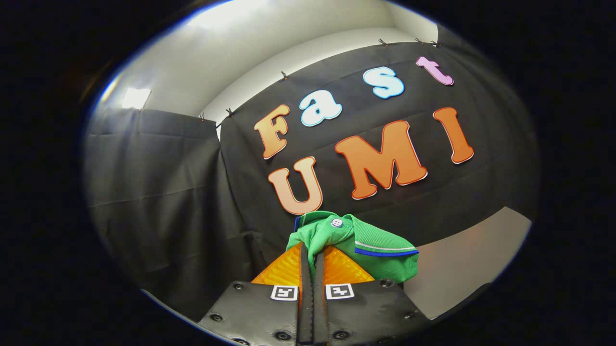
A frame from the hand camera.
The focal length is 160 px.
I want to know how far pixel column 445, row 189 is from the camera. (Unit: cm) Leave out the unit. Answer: 58.9
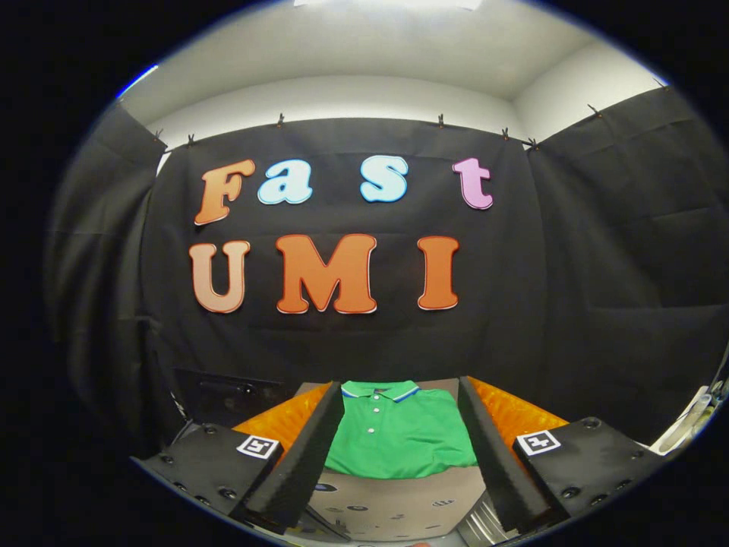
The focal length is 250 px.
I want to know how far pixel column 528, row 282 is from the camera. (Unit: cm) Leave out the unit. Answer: 104.8
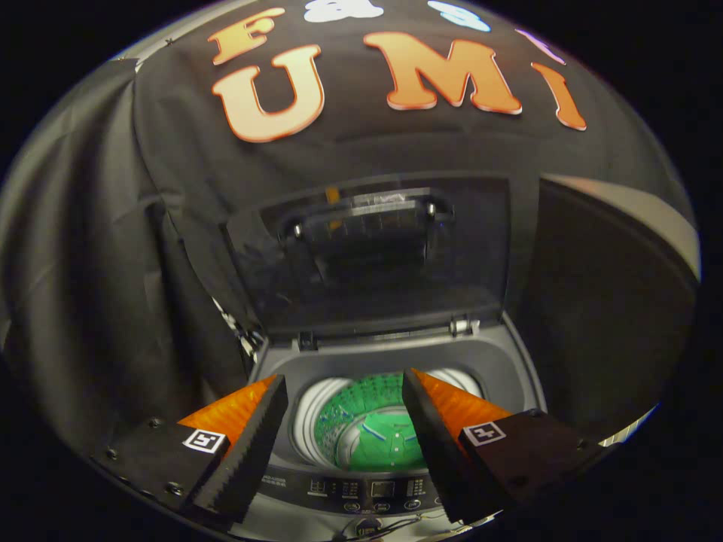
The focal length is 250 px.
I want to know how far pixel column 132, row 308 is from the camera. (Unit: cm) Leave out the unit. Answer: 49.7
